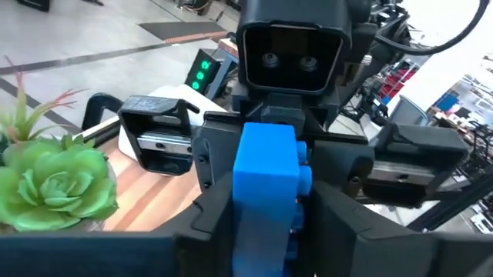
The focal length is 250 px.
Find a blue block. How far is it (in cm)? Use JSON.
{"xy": [265, 181], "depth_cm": 7.7}
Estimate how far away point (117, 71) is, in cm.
240.1
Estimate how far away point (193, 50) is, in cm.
388.3
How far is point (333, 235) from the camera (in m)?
0.073
